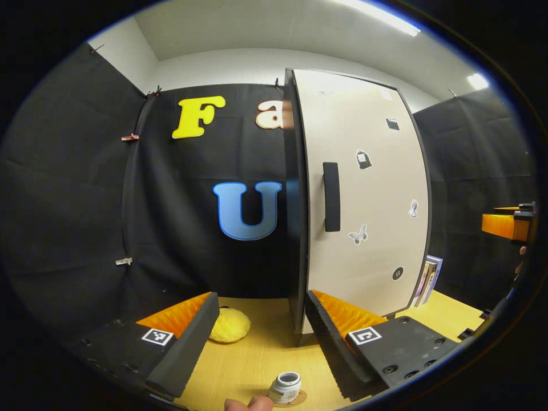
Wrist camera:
Q: Do you have the yellow plush ball in sight?
A: yes
